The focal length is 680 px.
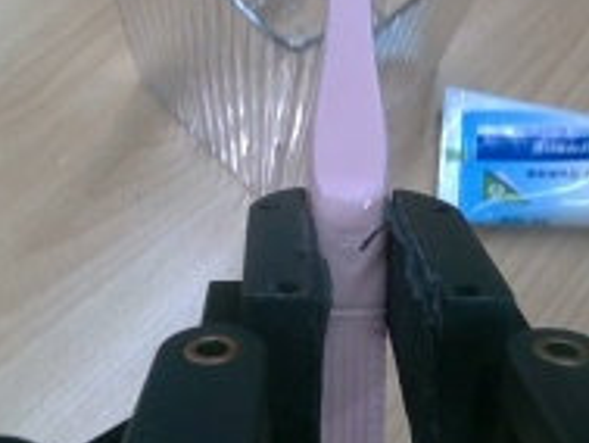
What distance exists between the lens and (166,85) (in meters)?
0.246

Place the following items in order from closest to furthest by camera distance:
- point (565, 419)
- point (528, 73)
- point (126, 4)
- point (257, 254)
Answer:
point (565, 419) → point (257, 254) → point (126, 4) → point (528, 73)

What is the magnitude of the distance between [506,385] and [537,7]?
0.266m

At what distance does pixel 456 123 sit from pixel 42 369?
0.584ft

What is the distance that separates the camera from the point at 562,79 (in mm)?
288

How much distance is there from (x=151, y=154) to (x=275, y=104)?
0.091 metres

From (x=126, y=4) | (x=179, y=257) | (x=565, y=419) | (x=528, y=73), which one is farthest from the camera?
(x=528, y=73)

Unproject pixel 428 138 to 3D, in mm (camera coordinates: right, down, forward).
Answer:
(54, -33, 273)

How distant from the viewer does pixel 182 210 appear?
0.834 feet

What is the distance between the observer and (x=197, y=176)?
0.260 meters

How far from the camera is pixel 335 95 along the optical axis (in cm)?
10.9

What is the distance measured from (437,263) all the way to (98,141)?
0.201 meters

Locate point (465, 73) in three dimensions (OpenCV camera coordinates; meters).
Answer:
(0.072, -0.062, 0.286)

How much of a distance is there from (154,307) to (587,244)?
0.167 metres

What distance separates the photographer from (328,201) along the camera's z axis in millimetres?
101

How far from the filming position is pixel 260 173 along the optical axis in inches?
9.32

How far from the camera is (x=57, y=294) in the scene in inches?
9.41

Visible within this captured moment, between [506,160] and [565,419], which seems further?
[506,160]

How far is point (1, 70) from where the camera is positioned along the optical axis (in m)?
0.271

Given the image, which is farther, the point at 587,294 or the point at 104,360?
the point at 587,294

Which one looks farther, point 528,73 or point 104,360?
point 528,73

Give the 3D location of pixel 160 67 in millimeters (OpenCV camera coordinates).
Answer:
(-46, -53, 238)

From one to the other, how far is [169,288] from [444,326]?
0.175 m
